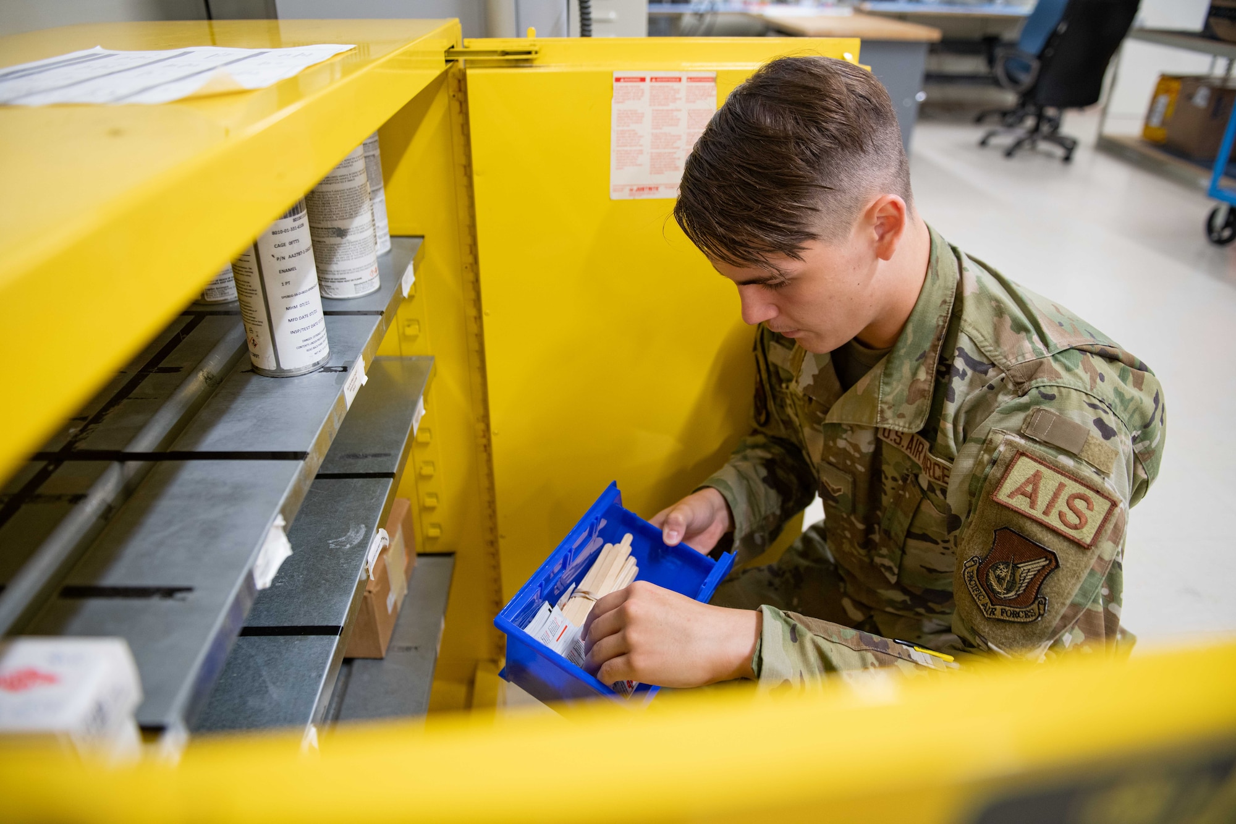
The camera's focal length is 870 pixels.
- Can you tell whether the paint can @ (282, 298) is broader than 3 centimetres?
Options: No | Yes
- Yes
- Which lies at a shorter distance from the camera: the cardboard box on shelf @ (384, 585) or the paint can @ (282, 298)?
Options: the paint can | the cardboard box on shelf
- the paint can
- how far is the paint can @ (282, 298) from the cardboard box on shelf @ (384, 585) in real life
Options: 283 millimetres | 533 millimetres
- 533 millimetres
